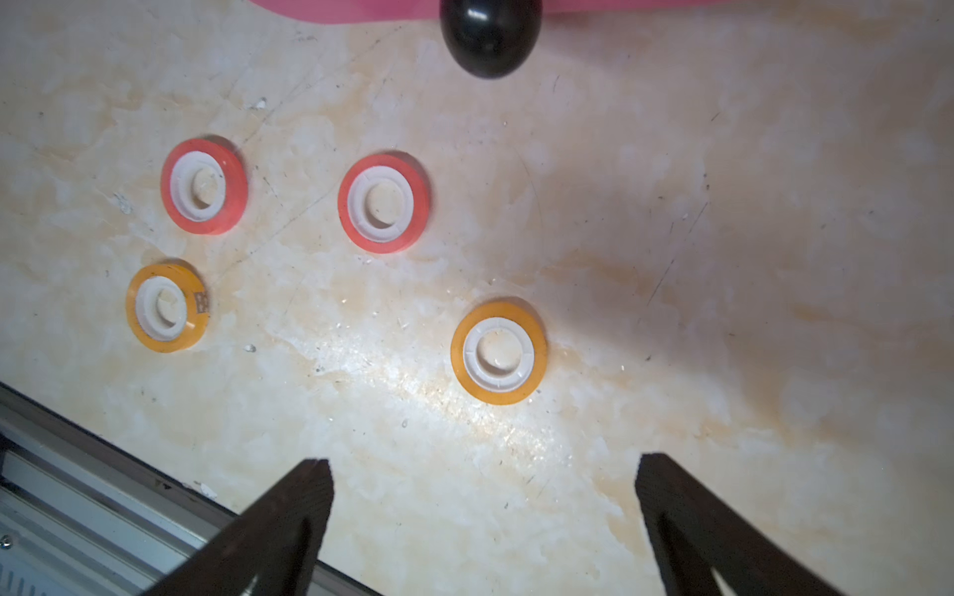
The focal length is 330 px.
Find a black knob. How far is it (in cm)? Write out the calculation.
Pixel: (492, 30)
Edge pixels: (444, 39), (536, 39)
Apparent span = 536 - 444 = 92 px
Real span ≈ 2.7 cm
Distance from the camera = focal length · real span / apparent span = 330 · 2.7 / 92 = 9.7 cm
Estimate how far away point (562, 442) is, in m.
0.193
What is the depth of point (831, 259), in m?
0.167
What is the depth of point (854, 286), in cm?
16.7
